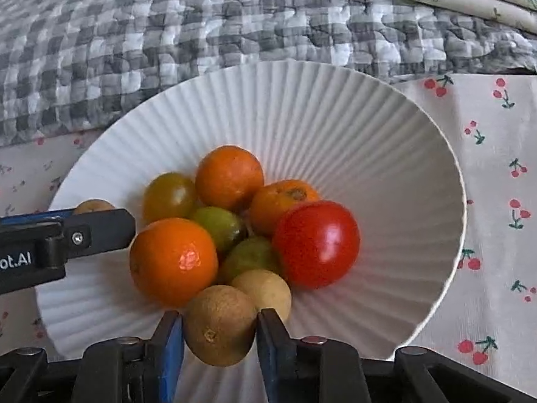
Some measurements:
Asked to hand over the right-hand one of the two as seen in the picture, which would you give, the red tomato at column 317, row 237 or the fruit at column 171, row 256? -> The red tomato
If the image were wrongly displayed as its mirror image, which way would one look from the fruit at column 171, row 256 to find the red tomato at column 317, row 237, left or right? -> Left
